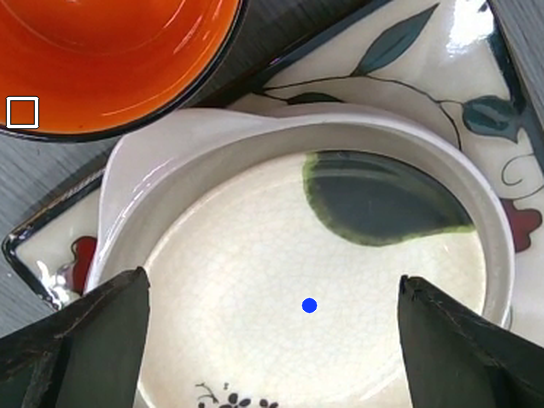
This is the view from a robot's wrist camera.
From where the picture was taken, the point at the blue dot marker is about 243 millimetres away.
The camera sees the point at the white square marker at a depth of 141 millimetres.
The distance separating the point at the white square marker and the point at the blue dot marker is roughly 144 millimetres.
